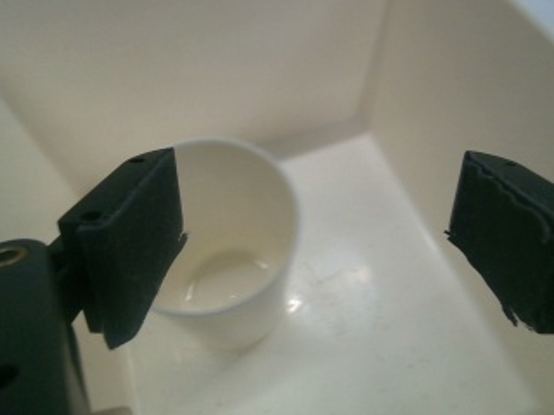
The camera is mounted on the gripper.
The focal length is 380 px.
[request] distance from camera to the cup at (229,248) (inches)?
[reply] The cup at (229,248) sits about 9.3 in away.
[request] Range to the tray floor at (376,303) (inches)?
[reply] 8.8 in.
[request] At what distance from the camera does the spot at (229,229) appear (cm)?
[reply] Depth: 22.4 cm.
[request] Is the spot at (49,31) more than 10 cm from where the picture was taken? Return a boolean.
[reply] True
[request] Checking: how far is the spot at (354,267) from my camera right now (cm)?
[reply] Looks like 23.5 cm.
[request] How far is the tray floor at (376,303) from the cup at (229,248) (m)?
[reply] Straight line: 0.096 m.
